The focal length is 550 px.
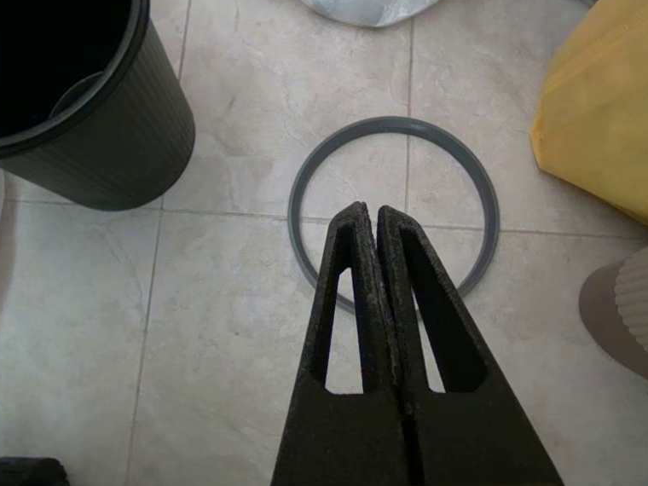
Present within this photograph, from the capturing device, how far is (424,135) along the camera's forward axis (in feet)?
2.28

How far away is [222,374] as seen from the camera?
25.37 inches

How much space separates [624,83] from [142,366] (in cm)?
60.7

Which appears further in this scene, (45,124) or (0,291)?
(0,291)

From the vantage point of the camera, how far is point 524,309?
0.66 meters

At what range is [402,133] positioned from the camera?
70.0 cm

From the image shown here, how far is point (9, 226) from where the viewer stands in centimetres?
68.7

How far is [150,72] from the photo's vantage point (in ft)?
1.61

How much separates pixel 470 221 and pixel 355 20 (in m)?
0.30

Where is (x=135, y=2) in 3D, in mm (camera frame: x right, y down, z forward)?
(-154, -194, 445)

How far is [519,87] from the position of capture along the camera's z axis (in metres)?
0.71

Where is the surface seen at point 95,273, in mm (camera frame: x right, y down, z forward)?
(-281, 37, 673)

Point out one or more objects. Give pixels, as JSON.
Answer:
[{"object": "hoop", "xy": [393, 129]}]

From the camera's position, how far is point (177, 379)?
0.64 metres

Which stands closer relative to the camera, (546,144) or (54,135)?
(54,135)

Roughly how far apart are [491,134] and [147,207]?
17.55 inches

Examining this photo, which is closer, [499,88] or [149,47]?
[149,47]

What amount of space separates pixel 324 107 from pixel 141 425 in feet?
1.47
